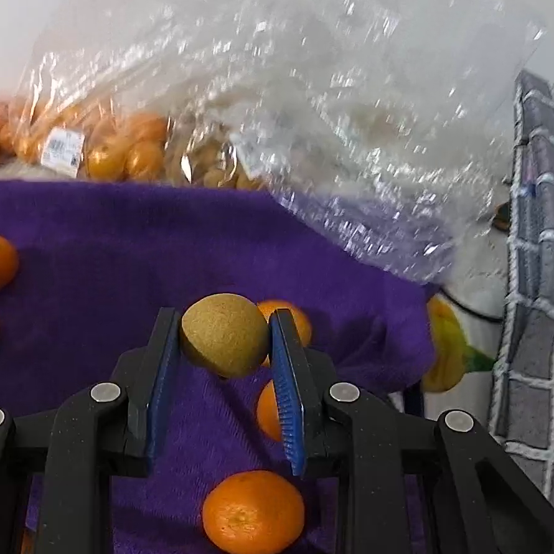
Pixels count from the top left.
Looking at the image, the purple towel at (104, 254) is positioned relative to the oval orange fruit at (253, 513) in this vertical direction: up.
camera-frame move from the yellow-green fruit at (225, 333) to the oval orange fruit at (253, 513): 10 millimetres to the right, 76 millimetres down and 7 millimetres forward
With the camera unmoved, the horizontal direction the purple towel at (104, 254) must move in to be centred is right.
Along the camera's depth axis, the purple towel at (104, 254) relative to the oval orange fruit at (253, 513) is farther.
